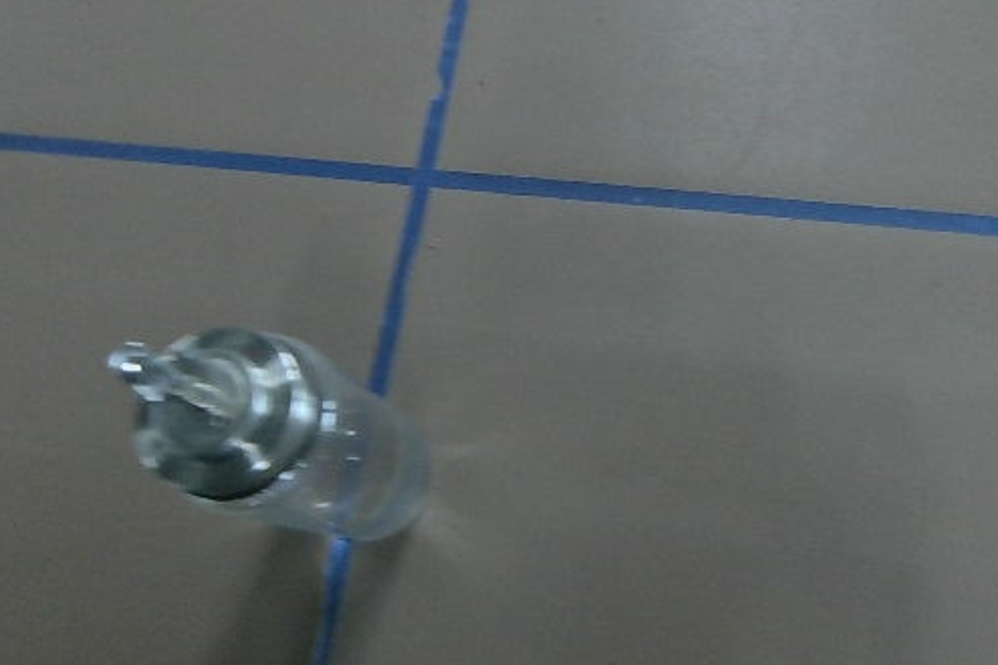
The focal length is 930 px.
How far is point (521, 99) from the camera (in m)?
0.501
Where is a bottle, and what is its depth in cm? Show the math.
Position in the image: (253, 424)
Endpoints: (245, 514), (287, 340)
Size in the image = sqrt((287 - 245)^2 + (514 - 340)^2) = 179 px
Actual size: about 5.9 cm
Distance = focal length * actual size / size in the image = 930 * 5.9 / 179 = 30.7 cm
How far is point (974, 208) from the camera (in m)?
0.466
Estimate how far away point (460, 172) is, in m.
0.490
